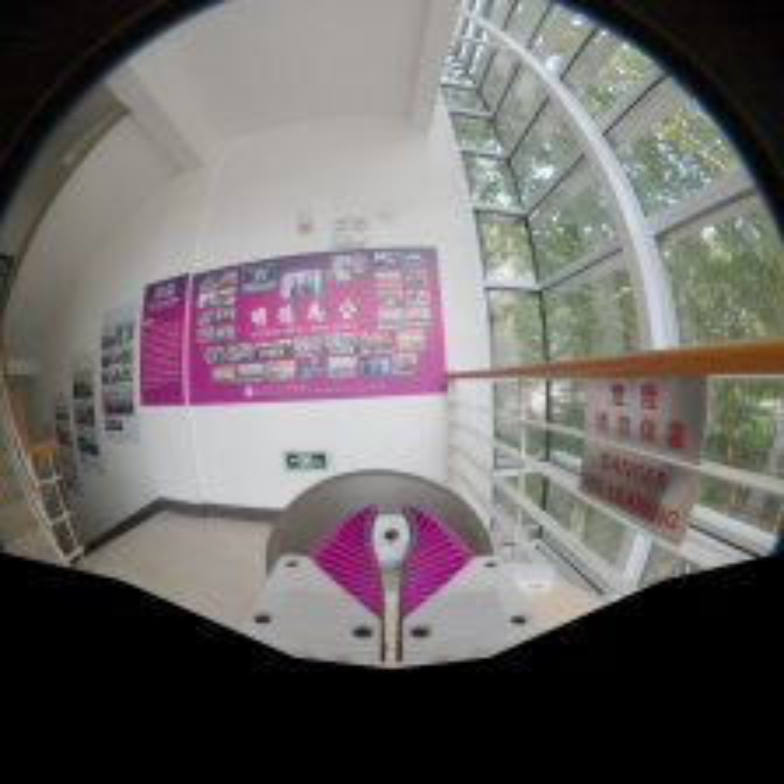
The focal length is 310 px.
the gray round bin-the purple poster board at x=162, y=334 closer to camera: The gray round bin
